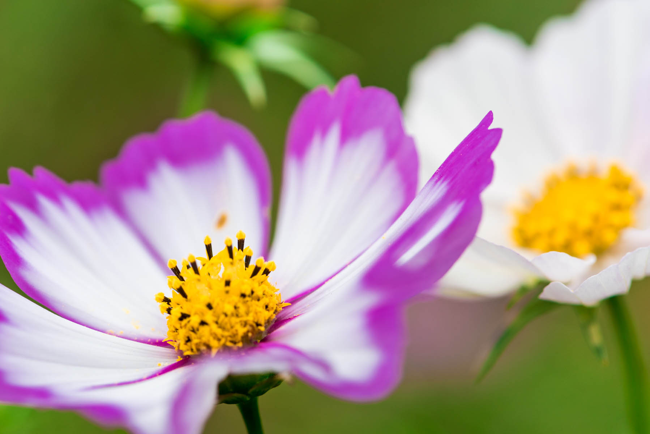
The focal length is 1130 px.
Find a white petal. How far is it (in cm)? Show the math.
Position in the image: (340, 182)
Opposite edges: (293, 295), (375, 88)
Apparent size = sqrt((375 - 293)^2 + (295 - 88)^2) = 223 px
Real size ≈ 2.4 cm
Depth = focal length * real size / apparent size = 1130 * 2.4 / 223 = 12.2 cm
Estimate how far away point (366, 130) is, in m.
0.123
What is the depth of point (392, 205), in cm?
11.9
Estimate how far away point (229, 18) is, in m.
0.169
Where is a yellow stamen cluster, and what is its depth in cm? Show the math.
Position in the image: (578, 211)
Opposite edges: (513, 235), (640, 188)
Apparent size = sqrt((640 - 513)^2 + (235 - 188)^2) = 135 px
Real size ≈ 1.7 cm
Depth = focal length * real size / apparent size = 1130 * 1.7 / 135 = 14.2 cm
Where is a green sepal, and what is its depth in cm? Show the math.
Position in the image: (514, 330)
Opposite edges: (476, 381), (543, 300)
Apparent size = sqrt((543 - 476)^2 + (381 - 300)^2) = 105 px
Real size ≈ 1.2 cm
Depth = focal length * real size / apparent size = 1130 * 1.2 / 105 = 12.9 cm
